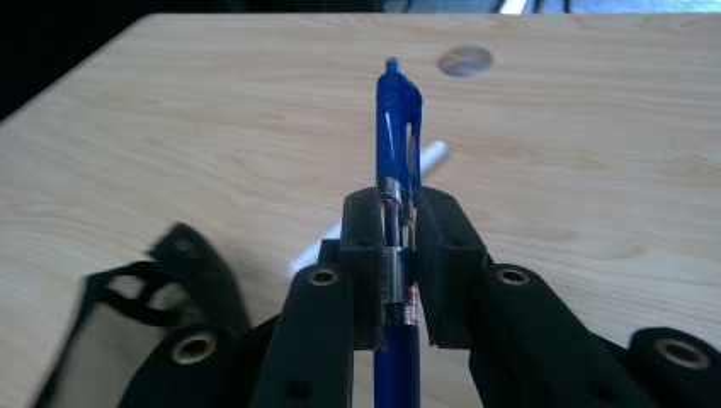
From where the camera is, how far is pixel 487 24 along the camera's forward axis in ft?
1.213

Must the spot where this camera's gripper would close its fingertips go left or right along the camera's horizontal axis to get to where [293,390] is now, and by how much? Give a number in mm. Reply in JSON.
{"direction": "left", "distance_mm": 18}

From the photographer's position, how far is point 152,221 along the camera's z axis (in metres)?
0.303

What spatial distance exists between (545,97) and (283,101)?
23.6 cm

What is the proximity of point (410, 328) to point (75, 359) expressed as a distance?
0.537 ft

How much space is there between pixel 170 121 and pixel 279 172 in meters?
0.172

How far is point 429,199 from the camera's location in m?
0.098

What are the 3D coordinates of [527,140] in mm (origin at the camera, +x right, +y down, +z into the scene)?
(122, -46, 267)

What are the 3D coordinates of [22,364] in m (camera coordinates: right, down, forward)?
(-0.225, 0.108, 0.246)

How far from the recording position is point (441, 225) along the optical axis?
0.085m

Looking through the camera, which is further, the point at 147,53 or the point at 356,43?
the point at 147,53

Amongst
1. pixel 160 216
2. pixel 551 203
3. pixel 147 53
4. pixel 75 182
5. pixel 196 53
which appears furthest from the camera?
pixel 147 53

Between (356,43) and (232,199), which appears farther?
(356,43)

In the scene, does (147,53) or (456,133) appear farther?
(147,53)

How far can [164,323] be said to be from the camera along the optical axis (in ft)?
0.765

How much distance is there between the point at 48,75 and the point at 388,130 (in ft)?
2.308

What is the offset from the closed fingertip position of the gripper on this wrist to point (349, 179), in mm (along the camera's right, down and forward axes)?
(-17, -25, 170)

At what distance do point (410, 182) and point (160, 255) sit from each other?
0.471ft

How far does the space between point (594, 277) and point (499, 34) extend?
10.07 inches

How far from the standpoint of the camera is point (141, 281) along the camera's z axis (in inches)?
8.63

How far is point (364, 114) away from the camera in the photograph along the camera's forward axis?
1.067 ft

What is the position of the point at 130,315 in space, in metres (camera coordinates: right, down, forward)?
(-0.137, 0.067, 0.218)

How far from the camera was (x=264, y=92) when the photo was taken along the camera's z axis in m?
0.384

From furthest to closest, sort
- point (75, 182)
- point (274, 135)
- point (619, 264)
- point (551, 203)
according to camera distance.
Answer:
1. point (75, 182)
2. point (274, 135)
3. point (551, 203)
4. point (619, 264)

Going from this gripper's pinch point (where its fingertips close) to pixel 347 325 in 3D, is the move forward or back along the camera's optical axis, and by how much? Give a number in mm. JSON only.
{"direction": "back", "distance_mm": 52}

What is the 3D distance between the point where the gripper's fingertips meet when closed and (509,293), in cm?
5.0

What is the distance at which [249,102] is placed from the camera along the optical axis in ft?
1.245
